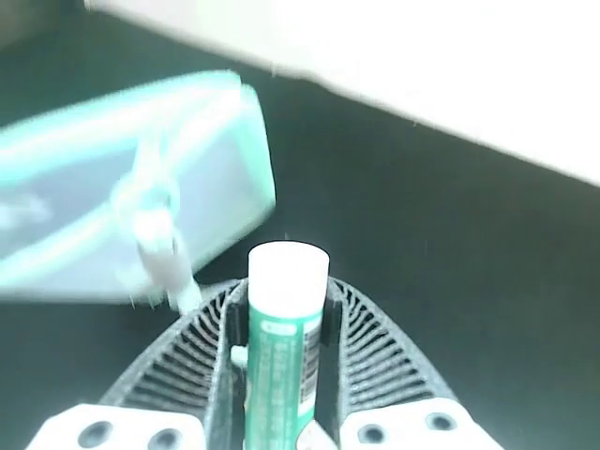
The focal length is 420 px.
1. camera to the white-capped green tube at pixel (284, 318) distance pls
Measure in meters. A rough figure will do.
0.12 m
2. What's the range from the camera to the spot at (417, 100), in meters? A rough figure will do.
0.47 m
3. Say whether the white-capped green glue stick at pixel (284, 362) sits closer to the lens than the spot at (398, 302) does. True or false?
true
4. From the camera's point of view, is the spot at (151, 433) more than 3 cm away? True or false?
true
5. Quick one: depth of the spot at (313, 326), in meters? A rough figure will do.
0.12 m
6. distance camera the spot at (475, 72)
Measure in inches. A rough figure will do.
17 in
